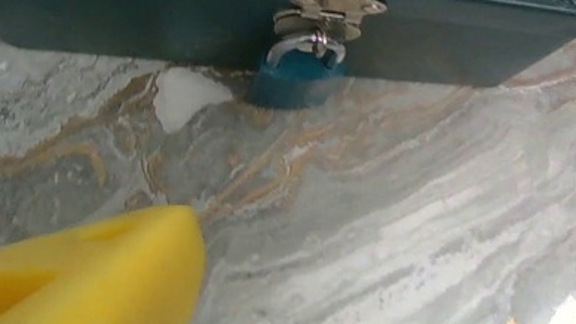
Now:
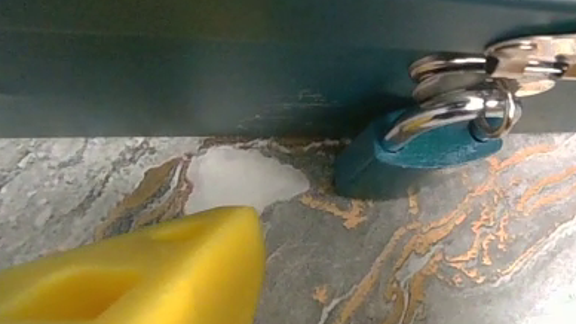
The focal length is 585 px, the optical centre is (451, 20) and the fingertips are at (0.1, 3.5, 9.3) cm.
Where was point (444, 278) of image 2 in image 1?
[316, 162]
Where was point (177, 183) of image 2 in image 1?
[149, 86]
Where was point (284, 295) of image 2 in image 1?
[209, 157]
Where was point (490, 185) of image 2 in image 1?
[356, 109]
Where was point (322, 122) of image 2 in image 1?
[236, 54]
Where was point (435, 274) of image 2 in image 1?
[310, 159]
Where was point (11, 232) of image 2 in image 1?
[53, 103]
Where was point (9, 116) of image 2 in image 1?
[56, 33]
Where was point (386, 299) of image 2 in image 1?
[275, 169]
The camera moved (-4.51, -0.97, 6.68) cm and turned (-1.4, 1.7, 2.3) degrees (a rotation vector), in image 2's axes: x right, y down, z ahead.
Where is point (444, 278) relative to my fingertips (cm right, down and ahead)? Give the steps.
In image 1: (316, 162)
Lens distortion: small
Without the rotation = (316, 162) rotated by (1.4, -1.7, -2.3) degrees = (304, 154)
Shift in x = 304 - 444 = -140 px
Pixels from centre = 304 - 451 = -147 px
Depth = (focal length * move right - pixels from centre * move ahead) / shift = (585 * (-4.51) - (-147) * 6.68) / (-140) = (-2638.35 - (-981.96)) / (-140) = -1656.39 / (-140) = 11.8 cm
Right of the camera = (x - centre x) * depth / focal length = (444 - 451) * 11.8 / 585 = -0.1 cm
Down from the camera = (y - centre y) * depth / focal length = (278 - 20) * 11.8 / 585 = 5.2 cm
Offset = (right, down, depth) - fingertips = (-0.1, 5.2, 11.8) - (0.1, 3.5, 9.3) = (-0.2, 1.7, 2.5) cm
Would the fingertips close on that exact spot? no
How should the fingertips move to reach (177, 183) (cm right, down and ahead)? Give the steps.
In image 1: (149, 86)
Lens distortion: small
Without the rotation = (149, 86) rotated by (1.4, -1.7, -2.3) degrees = (130, 85)
Shift in y = 85 - 183 = -98 px
Pixels from centre = 85 - 20 = 65 px
Depth = (focal length * move down - pixels from centre * move ahead) / shift = (585 * (-0.97) - 65 * 6.68) / (-98) = (-567.45 - 434.2) / (-98) = -1001.65 / (-98) = 10.2 cm
Right of the camera = (x - centre x) * depth / focal length = (177 - 451) * 10.2 / 585 = -4.8 cm
Down from the camera = (y - centre y) * depth / focal length = (183 - 20) * 10.2 / 585 = 2.8 cm
Offset = (right, down, depth) - fingertips = (-4.8, 2.8, 10.2) - (0.1, 3.5, 9.3) = (-4.9, -0.7, 0.9) cm
Would the fingertips close on that exact spot? maybe
